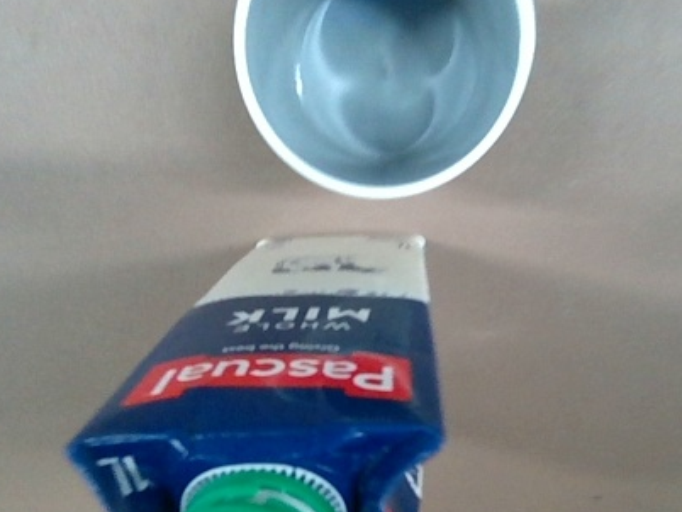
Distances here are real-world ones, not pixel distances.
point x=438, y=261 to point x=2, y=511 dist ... 255 millimetres
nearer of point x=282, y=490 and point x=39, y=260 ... Point x=282, y=490
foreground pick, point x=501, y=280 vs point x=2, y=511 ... Point x=501, y=280
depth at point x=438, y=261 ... 289 millimetres
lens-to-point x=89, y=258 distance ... 304 millimetres
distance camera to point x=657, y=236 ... 278 millimetres
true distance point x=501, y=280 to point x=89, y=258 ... 184 millimetres
